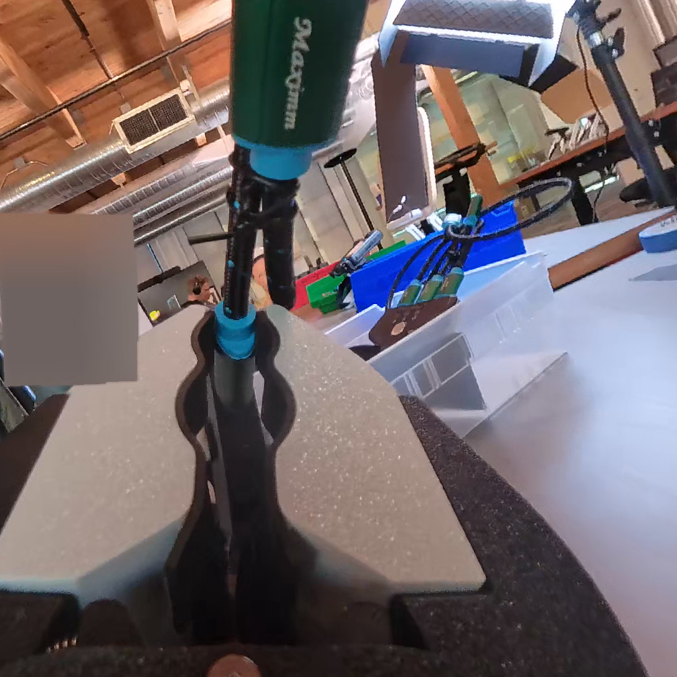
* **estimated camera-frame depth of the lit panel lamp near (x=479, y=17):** 0.83 m.
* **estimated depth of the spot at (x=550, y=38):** 0.82 m.
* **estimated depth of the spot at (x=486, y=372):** 0.47 m.
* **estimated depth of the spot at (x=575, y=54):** 4.23 m.
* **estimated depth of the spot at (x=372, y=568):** 0.07 m.
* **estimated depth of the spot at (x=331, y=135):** 0.09 m.
